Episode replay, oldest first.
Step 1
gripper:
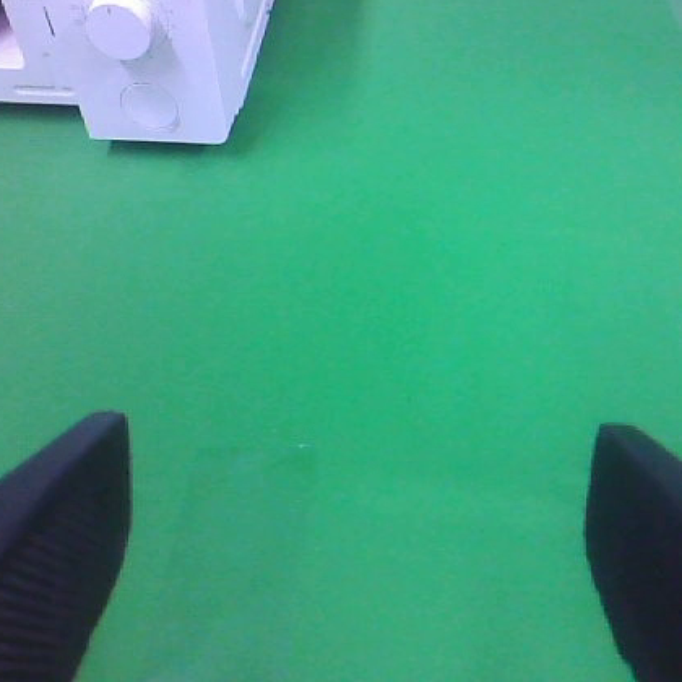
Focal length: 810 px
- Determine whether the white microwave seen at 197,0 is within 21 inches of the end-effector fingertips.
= yep
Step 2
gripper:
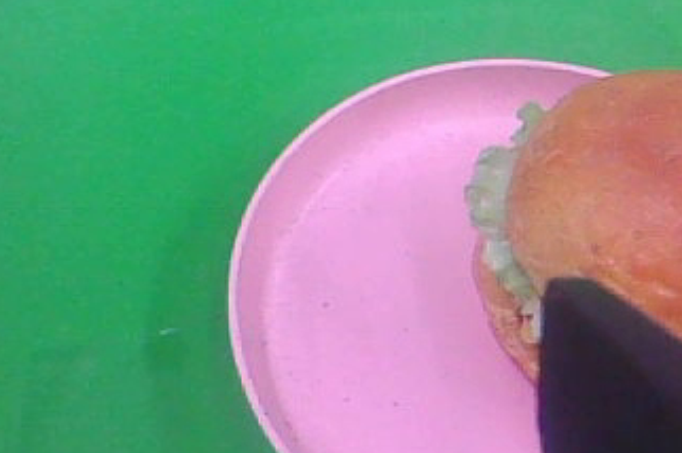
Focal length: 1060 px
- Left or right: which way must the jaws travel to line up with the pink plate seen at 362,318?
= right
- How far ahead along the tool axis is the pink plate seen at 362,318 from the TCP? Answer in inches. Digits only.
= 9.0
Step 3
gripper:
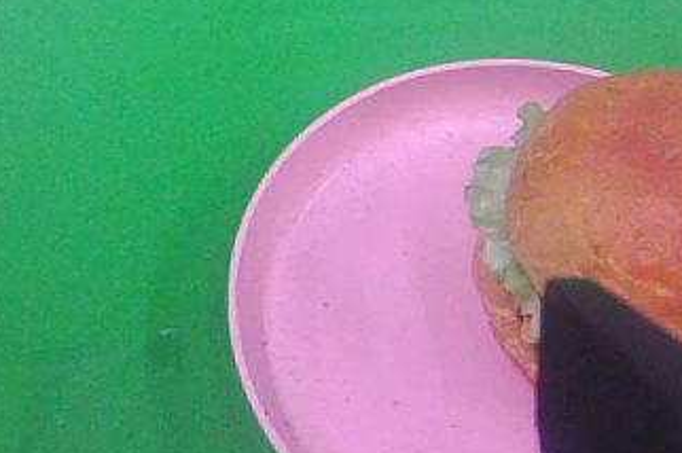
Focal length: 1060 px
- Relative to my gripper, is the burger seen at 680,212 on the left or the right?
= right
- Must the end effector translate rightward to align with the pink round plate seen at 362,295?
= yep
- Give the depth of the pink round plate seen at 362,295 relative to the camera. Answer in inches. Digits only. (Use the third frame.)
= 15.5
